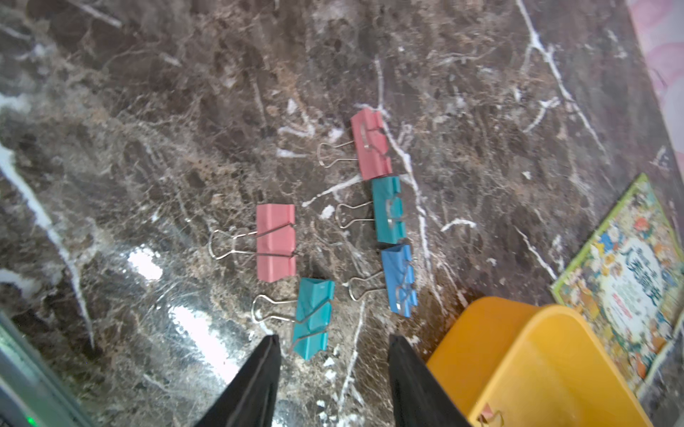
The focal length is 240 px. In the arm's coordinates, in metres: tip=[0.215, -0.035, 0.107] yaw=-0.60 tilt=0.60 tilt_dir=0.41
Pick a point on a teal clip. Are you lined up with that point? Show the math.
Teal clip: at (317, 291)
Spot straight below the gripper: (292, 286)
Gap right in the image ≈ 0.015 m
Gap up in the image ≈ -0.001 m
Image right, in the arm's axes = (cos(yaw), sin(yaw)) = (cos(-0.60), sin(-0.60)) = (0.825, -0.565)
Image up, in the arm's axes = (-sin(yaw), cos(yaw)) = (0.565, 0.825)
Move = gap right · image right + gap up · image up = 0.015 · (0.825, -0.565) + (-0.001) · (0.565, 0.825) = (0.012, -0.009) m
New position = tip + move = (0.215, -0.035) + (0.012, -0.009) = (0.227, -0.044) m
Length of the move = √(0.012² + (-0.009)²) = 0.015 m
Lined up (within 0.02 m)? 0.015 < 0.02, so yes
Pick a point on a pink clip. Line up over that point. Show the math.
Pink clip: at (367, 122)
Spot straight below the gripper: (292, 286)
Gap right in the image ≈ 0.054 m
Gap up in the image ≈ 0.118 m
Image right, in the arm's axes = (cos(yaw), sin(yaw)) = (cos(-0.60), sin(-0.60)) = (0.825, -0.565)
Image up, in the arm's axes = (-sin(yaw), cos(yaw)) = (0.565, 0.825)
Move = gap right · image right + gap up · image up = 0.054 · (0.825, -0.565) + 0.118 · (0.565, 0.825) = (0.111, 0.067) m
New position = tip + move = (0.215, -0.035) + (0.111, 0.067) = (0.326, 0.032) m
Length of the move = √(0.111² + 0.067²) = 0.130 m
Lined up already (within 0.02 m)? 0.130 ≥ 0.02, so no
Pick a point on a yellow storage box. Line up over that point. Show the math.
Yellow storage box: at (559, 371)
Spot straight below the gripper: (292, 286)
Gap right in the image ≈ 0.278 m
Gap up in the image ≈ -0.103 m
Image right, in the arm's axes = (cos(yaw), sin(yaw)) = (cos(-0.60), sin(-0.60)) = (0.825, -0.565)
Image up, in the arm's axes = (-sin(yaw), cos(yaw)) = (0.565, 0.825)
Move = gap right · image right + gap up · image up = 0.278 · (0.825, -0.565) + (-0.103) · (0.565, 0.825) = (0.171, -0.242) m
New position = tip + move = (0.215, -0.035) + (0.171, -0.242) = (0.386, -0.277) m
Length of the move = √(0.171² + (-0.242)²) = 0.296 m
Lined up already (within 0.02 m)? 0.296 ≥ 0.02, so no
